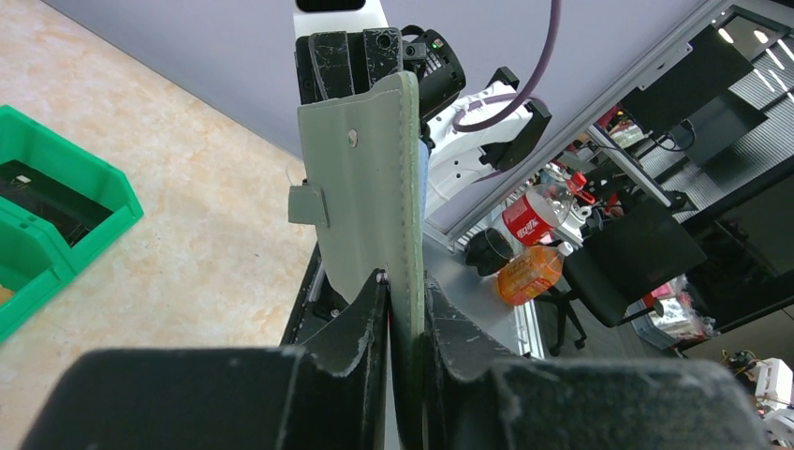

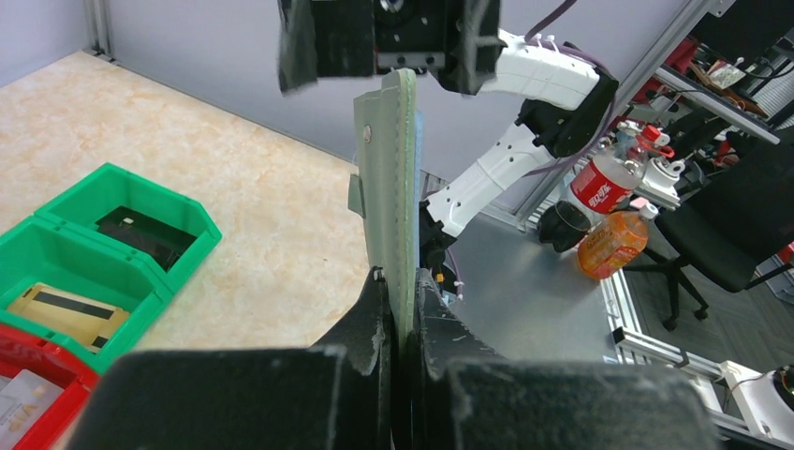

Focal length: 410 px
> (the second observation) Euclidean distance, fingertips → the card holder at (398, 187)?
It measures 5.2 cm.
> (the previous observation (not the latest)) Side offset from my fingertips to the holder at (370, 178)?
Close to 1.0 cm left.
